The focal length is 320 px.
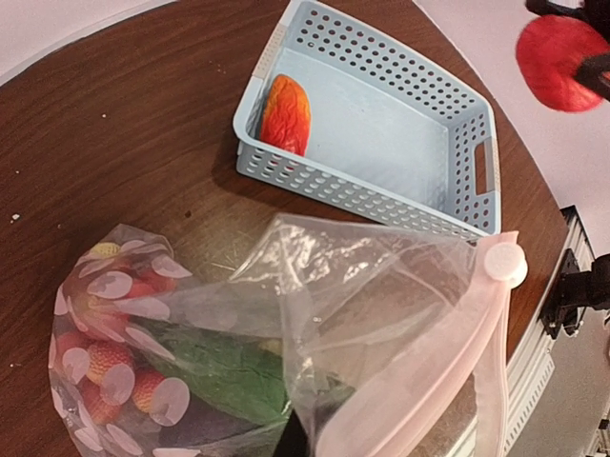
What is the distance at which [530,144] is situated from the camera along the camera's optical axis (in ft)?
1.837

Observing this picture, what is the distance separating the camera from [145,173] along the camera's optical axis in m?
0.276

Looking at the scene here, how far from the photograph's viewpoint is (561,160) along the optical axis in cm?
52.6

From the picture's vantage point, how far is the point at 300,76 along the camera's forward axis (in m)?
0.359

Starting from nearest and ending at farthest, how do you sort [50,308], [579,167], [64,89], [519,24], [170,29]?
[50,308], [64,89], [170,29], [519,24], [579,167]

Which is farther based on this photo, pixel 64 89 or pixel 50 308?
pixel 64 89

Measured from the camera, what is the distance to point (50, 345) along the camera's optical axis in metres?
0.209

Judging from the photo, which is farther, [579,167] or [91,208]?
[579,167]

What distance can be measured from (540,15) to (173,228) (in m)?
0.329

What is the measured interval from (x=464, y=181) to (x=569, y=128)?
14.01 inches

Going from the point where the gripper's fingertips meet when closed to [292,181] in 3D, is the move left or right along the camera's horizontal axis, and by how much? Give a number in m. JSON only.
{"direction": "left", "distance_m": 0.021}

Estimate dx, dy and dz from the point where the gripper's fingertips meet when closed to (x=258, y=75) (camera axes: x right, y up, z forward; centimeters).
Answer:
(-4.8, 19.1, 15.3)

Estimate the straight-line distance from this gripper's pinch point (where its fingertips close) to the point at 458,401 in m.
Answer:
0.355

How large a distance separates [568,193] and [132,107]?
81.3cm

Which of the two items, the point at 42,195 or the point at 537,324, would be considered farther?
the point at 537,324

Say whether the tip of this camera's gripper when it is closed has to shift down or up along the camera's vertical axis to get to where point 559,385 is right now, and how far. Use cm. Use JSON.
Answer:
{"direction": "down", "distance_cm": 22.4}

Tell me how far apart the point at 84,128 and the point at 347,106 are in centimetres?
30.6

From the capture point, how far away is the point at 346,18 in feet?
0.997

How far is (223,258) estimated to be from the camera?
0.946 feet

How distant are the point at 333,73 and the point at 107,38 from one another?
295mm

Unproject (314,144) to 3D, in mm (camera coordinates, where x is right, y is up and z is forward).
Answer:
(0, 105, 347)

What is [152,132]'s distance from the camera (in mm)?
286

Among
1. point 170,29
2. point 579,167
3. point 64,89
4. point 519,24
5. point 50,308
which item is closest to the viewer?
point 50,308

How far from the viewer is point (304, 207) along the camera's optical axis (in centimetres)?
32.8

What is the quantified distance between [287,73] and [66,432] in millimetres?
454

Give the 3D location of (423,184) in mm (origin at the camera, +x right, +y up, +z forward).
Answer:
(140, 69, 391)

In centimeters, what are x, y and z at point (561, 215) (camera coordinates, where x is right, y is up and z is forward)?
(52.7, 4.8, 54.1)
